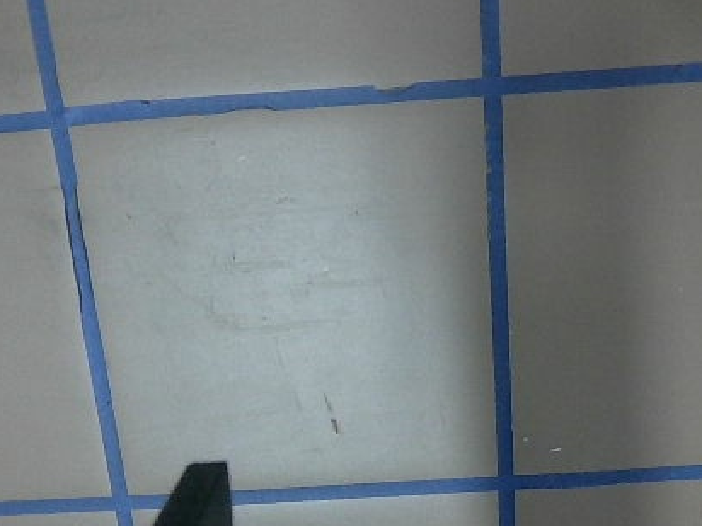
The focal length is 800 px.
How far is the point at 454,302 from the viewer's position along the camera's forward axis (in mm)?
457

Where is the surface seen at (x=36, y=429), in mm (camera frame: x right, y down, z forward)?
(-190, 102, 497)

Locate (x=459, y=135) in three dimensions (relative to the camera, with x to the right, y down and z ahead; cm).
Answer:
(5.9, -7.0, 43.5)

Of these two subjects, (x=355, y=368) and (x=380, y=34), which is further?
(x=355, y=368)

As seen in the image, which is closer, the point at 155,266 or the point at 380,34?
the point at 380,34

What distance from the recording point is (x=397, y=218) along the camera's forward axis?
0.45m

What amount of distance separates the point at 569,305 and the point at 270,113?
201 mm

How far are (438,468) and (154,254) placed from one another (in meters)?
0.21

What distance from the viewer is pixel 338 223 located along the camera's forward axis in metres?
0.45

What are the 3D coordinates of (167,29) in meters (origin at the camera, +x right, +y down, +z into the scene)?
(-0.097, -0.124, 0.437)

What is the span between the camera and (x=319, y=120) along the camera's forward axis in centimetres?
44.0

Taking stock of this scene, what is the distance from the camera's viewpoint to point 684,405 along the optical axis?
45.9 cm

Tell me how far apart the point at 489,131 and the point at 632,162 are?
0.266 feet

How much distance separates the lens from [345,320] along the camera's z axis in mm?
465

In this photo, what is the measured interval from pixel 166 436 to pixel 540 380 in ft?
0.75

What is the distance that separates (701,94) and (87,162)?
339 millimetres

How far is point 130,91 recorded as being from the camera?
446 millimetres

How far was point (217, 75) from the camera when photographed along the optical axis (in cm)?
44.0

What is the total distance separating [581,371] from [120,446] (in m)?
0.28

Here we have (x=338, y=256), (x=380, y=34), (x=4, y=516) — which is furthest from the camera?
(x=4, y=516)

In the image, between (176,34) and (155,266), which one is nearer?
(176,34)

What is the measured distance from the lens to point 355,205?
0.45 meters

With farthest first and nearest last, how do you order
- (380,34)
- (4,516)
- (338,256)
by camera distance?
(4,516)
(338,256)
(380,34)
